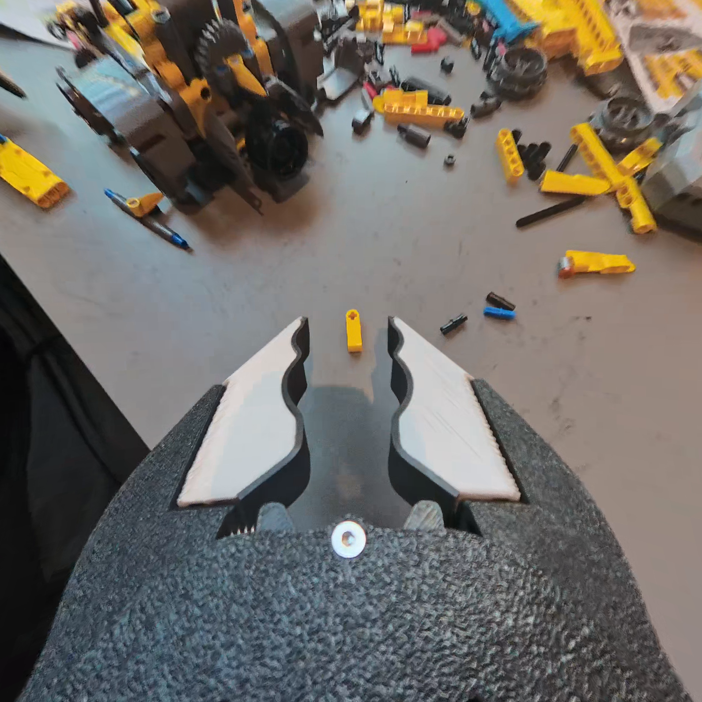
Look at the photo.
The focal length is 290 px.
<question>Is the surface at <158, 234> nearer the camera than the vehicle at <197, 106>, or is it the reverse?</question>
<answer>the vehicle at <197, 106></answer>
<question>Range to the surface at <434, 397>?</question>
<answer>8.9 cm</answer>
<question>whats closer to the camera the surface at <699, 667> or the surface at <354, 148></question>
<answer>the surface at <699, 667></answer>
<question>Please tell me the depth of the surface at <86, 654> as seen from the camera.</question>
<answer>4.2 cm</answer>
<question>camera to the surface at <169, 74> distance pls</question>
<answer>14.6 cm</answer>
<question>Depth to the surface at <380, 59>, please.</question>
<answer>22.7 cm</answer>
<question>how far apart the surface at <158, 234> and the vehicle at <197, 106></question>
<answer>7.9 cm</answer>
